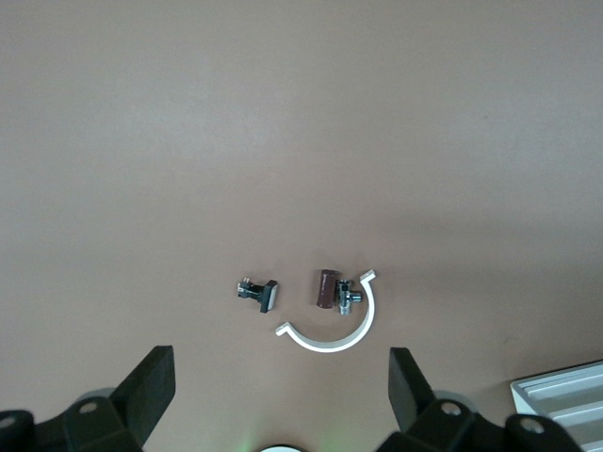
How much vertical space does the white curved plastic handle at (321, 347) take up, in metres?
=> 0.024 metres
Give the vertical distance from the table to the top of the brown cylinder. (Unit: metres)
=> 0.024 metres
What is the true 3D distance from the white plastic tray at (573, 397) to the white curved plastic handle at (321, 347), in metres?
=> 0.430 metres
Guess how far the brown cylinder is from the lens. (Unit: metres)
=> 0.615 metres
